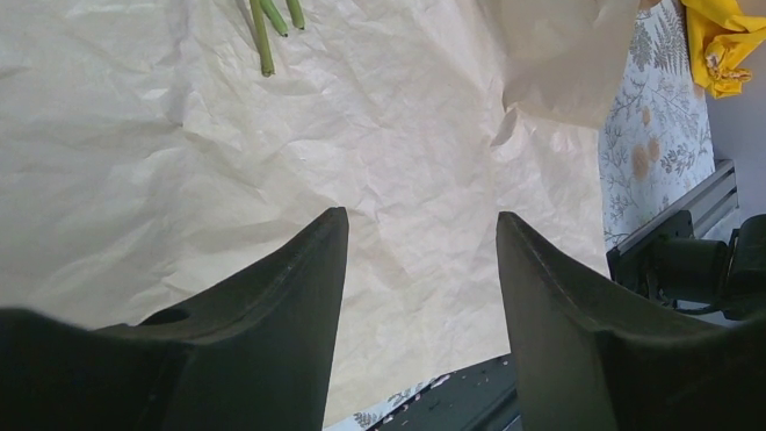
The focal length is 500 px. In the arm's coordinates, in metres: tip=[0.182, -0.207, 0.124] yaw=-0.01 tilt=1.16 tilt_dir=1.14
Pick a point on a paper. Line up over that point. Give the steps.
Paper: at (141, 164)
Where the gripper would land: (268, 219)
Offset right in the image ≈ -0.054 m
Offset up in the image ≈ 0.020 m
Image right, in the arm's axes = (cos(yaw), sin(yaw)) = (cos(-0.01), sin(-0.01)) = (1.000, -0.010)
Image up, in the arm's axes = (-sin(yaw), cos(yaw)) = (0.010, 1.000)
Move = offset right × image right + offset up × image up = -0.054 × (1.000, -0.010) + 0.020 × (0.010, 1.000) = (-0.054, 0.021) m
Target = tip + move = (0.182, -0.207) + (-0.054, 0.021) = (0.128, -0.186) m
Distance to move = √((-0.054)² + 0.021²) = 0.058 m
Already lined up (within 0.02 m)? 0.058 ≥ 0.02, so no
